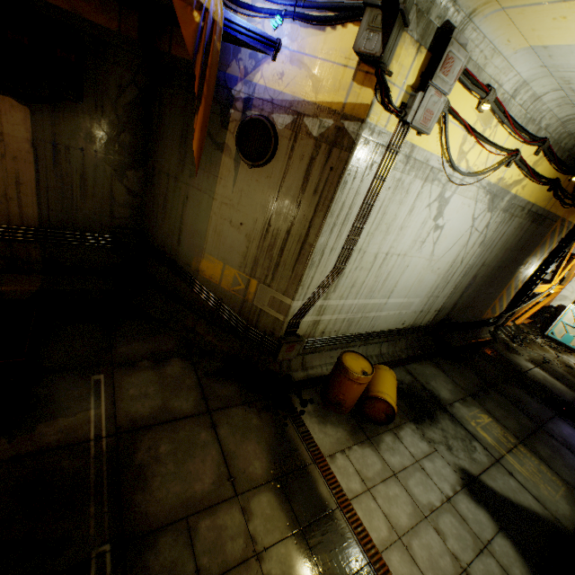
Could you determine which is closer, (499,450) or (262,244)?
(262,244)

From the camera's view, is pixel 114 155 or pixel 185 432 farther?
pixel 114 155

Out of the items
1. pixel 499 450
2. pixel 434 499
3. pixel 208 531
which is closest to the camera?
pixel 208 531

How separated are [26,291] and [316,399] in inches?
272

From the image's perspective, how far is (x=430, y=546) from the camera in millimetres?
4637

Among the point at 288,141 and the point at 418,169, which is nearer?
the point at 288,141

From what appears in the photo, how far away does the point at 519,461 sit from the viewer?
22.7ft

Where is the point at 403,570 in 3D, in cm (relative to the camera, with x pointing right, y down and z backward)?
(171, 417, -423)

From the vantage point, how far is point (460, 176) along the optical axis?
6082 millimetres

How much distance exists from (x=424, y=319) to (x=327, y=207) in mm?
6199

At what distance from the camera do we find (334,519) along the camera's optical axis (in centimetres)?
452

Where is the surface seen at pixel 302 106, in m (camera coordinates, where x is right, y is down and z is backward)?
(0.24, -2.89, -4.59)

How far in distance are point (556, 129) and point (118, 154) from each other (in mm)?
9888

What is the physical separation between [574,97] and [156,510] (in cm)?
1006

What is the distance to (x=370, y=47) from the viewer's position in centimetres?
371

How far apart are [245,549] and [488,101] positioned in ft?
26.6

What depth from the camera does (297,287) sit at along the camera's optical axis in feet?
18.6

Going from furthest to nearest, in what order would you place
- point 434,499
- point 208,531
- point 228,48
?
point 434,499 > point 228,48 > point 208,531

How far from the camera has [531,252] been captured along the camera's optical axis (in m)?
10.4

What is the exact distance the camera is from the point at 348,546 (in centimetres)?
427

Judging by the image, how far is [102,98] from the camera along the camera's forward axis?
5.37 m

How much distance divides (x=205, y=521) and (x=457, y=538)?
4259mm

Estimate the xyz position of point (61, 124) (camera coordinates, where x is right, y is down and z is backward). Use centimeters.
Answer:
(-417, -301, -530)
